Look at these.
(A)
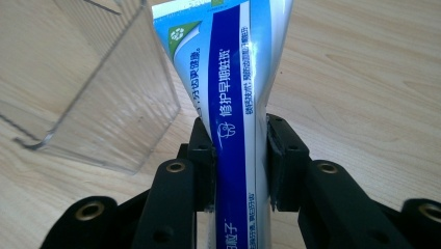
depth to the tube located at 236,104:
8.0 centimeters
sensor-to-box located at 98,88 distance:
10.9 centimeters
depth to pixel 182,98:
22.1 centimeters
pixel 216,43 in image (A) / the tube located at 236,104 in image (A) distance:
2.4 centimeters
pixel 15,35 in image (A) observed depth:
26.6 centimeters
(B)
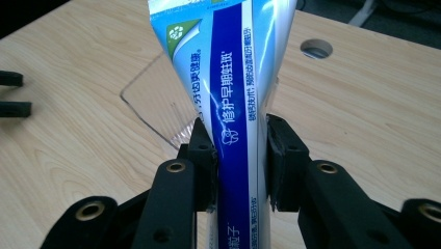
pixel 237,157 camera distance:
8.0 centimeters
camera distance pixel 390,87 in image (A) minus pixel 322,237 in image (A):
15.1 centimeters
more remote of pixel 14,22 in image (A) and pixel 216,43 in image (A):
Pixel 14,22 in image (A)
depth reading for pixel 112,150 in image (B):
29.3 centimeters
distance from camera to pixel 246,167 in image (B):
8.0 centimeters
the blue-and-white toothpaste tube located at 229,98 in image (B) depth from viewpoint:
8.0 centimeters
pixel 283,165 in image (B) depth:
7.6 centimeters
